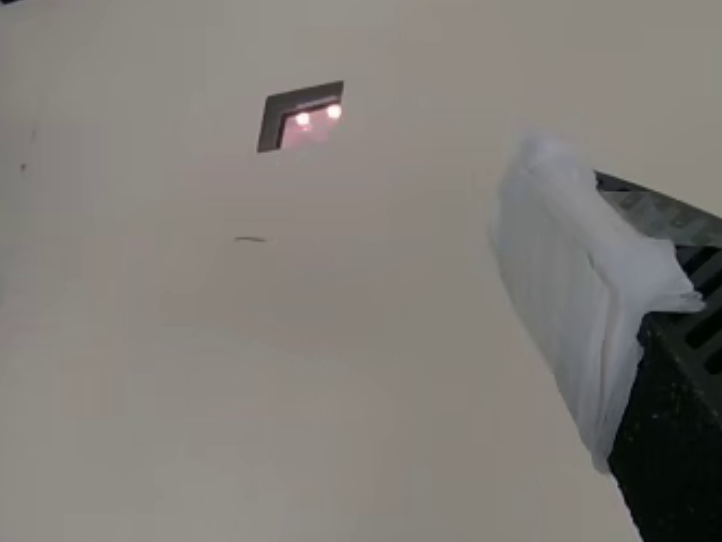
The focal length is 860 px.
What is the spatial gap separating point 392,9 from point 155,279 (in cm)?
25.2

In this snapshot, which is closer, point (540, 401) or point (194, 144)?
point (540, 401)

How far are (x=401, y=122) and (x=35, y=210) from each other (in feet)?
0.998

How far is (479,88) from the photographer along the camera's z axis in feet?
1.763

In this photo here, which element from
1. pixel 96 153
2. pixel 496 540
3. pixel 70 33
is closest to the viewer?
pixel 496 540

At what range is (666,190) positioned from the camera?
464 millimetres

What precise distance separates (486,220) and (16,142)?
42.8cm

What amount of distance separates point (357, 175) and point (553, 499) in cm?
23.1

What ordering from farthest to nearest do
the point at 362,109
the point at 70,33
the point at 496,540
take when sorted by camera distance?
the point at 70,33
the point at 362,109
the point at 496,540

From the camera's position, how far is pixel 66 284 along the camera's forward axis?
60.5cm

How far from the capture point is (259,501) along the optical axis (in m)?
0.472

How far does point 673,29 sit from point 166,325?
35.9 cm

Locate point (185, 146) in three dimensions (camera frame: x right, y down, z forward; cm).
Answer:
(-12.9, -9.2, 61.9)

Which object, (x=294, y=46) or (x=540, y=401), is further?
(x=294, y=46)

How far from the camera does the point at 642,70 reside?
1.637 feet

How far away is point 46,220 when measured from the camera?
2.113 feet

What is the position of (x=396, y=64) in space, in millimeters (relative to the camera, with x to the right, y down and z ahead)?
(24, -140, 574)

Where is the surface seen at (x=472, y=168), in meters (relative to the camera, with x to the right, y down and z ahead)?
(0.066, -0.062, 0.515)

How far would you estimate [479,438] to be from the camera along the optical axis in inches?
17.42

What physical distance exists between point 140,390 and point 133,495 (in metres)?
0.065

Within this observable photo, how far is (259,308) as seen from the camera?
52.8 cm

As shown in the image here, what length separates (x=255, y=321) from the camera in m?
0.526

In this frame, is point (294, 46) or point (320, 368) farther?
point (294, 46)
